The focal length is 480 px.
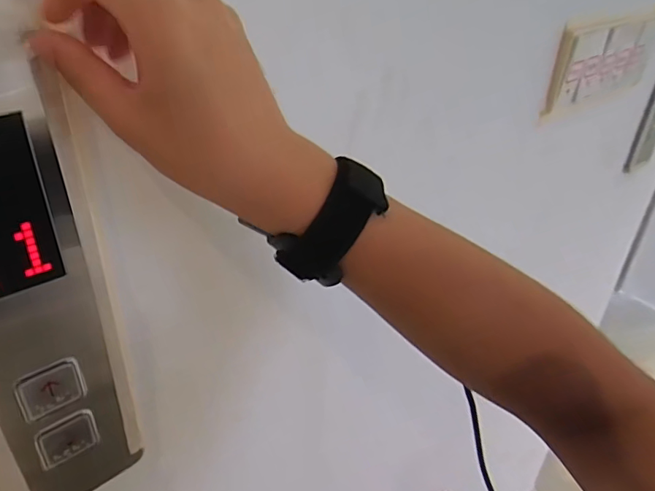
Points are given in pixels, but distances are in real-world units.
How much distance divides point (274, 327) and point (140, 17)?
28.7 centimetres

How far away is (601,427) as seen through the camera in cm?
24.0

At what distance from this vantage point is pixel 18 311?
23.8cm

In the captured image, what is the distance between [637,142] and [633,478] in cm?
79.1

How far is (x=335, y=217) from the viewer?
20.9 centimetres

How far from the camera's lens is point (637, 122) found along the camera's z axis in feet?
2.723

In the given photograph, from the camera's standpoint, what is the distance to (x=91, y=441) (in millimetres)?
305

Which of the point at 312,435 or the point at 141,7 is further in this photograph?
the point at 312,435

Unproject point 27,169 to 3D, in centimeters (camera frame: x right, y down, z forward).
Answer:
(-14.2, -3.6, 21.4)

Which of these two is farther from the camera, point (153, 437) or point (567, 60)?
point (567, 60)

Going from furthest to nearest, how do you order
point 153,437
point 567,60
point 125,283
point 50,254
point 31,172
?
point 567,60, point 153,437, point 125,283, point 50,254, point 31,172

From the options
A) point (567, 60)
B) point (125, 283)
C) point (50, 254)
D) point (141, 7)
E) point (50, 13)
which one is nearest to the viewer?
point (141, 7)

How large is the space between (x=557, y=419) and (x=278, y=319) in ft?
0.710

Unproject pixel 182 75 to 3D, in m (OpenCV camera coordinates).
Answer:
(-0.054, -0.063, 0.172)

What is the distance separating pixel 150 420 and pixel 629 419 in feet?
0.968

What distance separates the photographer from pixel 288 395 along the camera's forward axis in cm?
47.8

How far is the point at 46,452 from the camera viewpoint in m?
0.284

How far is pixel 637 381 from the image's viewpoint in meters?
0.254

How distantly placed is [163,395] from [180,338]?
0.047 m

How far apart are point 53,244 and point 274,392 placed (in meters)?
0.275

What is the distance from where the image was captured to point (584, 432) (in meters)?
0.244

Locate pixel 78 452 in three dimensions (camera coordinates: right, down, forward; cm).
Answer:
(-16.0, 13.3, 29.9)

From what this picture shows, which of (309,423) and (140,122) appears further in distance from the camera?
(309,423)
